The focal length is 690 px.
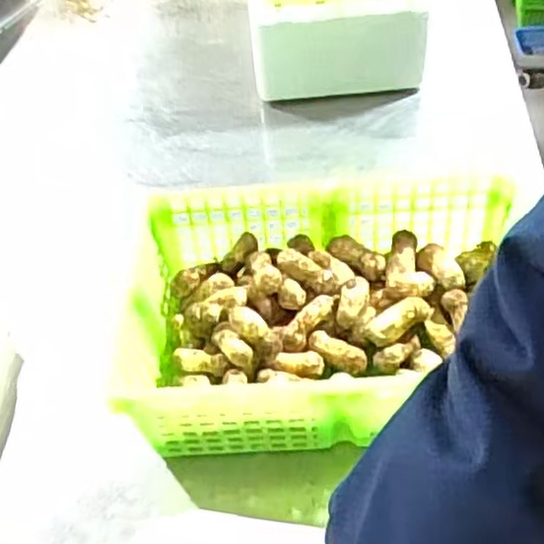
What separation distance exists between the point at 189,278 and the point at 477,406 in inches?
14.38

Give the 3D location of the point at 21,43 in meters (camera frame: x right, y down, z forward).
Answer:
(-0.374, -0.341, 1.018)

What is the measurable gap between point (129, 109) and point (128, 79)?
6.3 cm

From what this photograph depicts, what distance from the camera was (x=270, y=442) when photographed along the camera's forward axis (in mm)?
557

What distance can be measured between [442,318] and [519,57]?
151.0cm

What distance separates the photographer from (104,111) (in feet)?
2.872

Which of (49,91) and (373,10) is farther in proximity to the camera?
(49,91)

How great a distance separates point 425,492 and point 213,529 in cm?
17.2

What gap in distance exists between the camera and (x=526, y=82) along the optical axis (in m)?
1.897

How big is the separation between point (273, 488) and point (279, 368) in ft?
0.308

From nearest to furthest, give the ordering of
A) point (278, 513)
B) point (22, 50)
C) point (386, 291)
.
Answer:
point (278, 513) < point (386, 291) < point (22, 50)

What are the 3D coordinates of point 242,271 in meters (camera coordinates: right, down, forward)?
(-0.027, -0.001, 0.643)

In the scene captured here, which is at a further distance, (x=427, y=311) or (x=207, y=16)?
(x=207, y=16)

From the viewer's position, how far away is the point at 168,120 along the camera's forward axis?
0.871 m

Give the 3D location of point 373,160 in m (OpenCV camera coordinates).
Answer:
(0.124, -0.137, 0.835)

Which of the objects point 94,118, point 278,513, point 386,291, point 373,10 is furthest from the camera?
point 94,118

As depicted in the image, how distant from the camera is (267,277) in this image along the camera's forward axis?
23.33 inches

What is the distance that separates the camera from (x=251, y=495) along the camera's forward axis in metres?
0.551

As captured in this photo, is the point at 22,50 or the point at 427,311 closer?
the point at 427,311

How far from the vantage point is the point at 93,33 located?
1.021 m

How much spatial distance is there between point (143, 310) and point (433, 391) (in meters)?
0.276

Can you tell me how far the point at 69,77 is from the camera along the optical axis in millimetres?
934

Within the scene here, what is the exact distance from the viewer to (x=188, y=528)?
0.419 m
